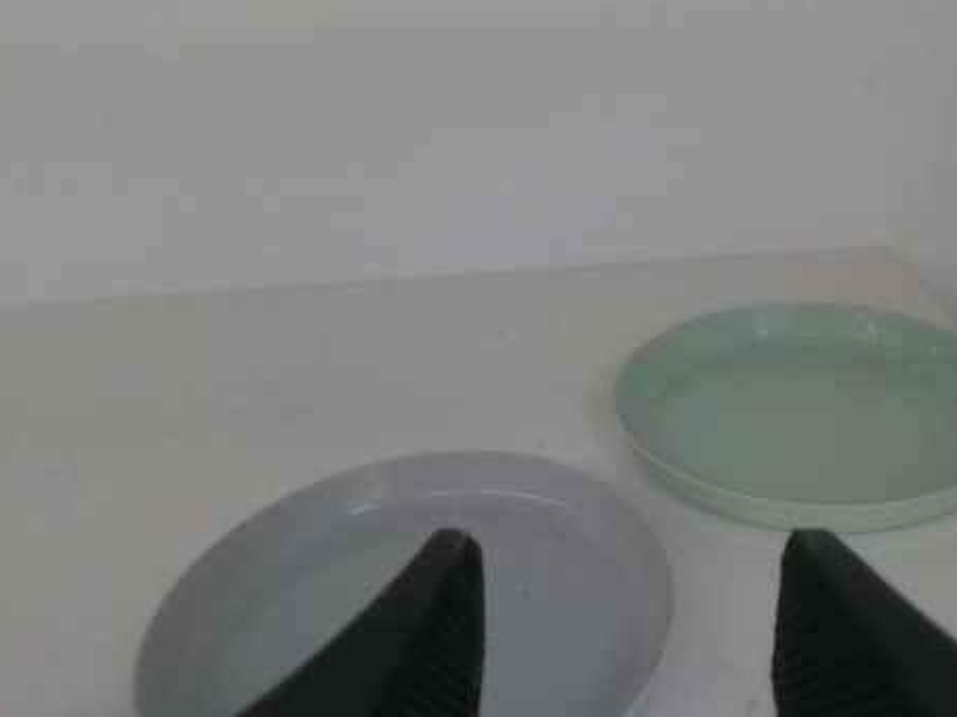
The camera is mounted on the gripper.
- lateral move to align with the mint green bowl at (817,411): right 10.8 cm
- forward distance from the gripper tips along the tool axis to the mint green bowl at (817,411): 32.5 cm
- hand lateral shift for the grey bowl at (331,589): left 10.2 cm
